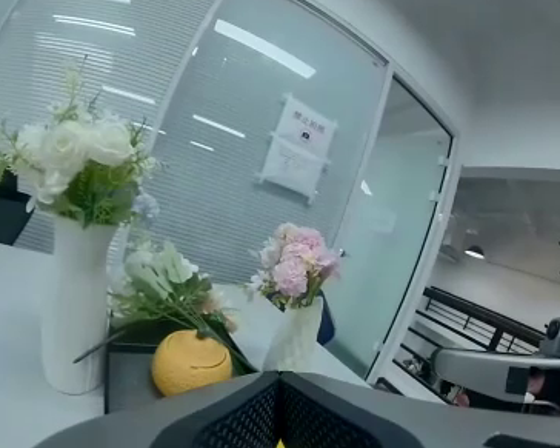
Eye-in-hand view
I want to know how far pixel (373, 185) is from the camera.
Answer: Pixel (373, 185) lies at roughly 72.9 in from the camera.
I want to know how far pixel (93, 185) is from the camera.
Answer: Pixel (93, 185) lies at roughly 7.2 in from the camera.
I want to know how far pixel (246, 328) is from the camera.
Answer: Pixel (246, 328) lies at roughly 23.2 in from the camera.
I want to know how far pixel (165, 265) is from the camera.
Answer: Pixel (165, 265) lies at roughly 12.8 in from the camera.
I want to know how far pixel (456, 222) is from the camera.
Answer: Pixel (456, 222) lies at roughly 147.9 in from the camera.
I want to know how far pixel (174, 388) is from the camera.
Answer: Pixel (174, 388) lies at roughly 7.7 in from the camera.
